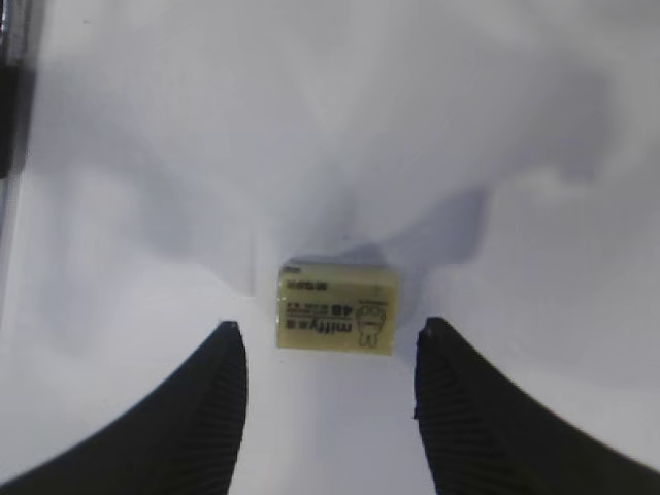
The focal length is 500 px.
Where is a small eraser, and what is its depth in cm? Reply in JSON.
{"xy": [333, 306], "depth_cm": 13.4}
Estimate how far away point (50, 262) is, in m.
0.146
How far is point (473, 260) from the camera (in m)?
0.141
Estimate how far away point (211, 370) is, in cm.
9.2
